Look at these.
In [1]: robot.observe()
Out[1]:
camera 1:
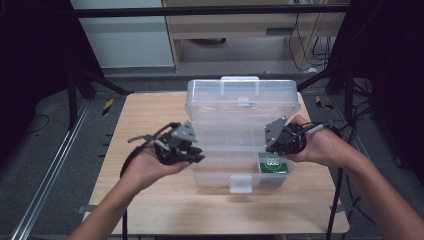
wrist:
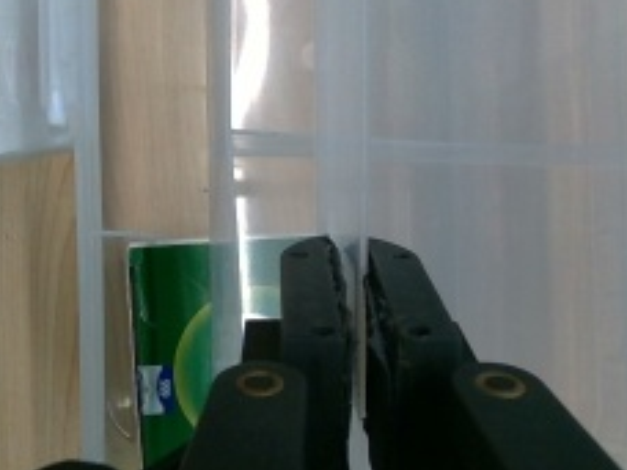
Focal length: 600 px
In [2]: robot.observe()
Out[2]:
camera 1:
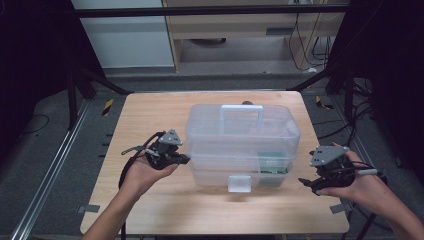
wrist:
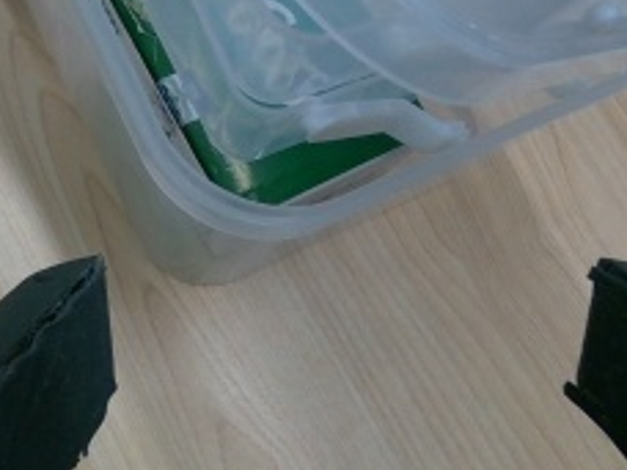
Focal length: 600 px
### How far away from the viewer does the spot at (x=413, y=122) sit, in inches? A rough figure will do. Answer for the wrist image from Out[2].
7

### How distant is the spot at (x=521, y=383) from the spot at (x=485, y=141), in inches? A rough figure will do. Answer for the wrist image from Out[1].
5

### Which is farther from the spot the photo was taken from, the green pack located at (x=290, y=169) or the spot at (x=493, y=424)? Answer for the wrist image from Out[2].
spot at (x=493, y=424)

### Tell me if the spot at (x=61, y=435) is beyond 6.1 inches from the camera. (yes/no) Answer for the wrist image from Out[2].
no

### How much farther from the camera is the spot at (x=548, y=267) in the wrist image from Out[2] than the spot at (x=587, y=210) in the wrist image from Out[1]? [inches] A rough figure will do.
4

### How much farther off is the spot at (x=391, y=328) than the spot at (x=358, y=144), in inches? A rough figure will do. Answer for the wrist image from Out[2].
3

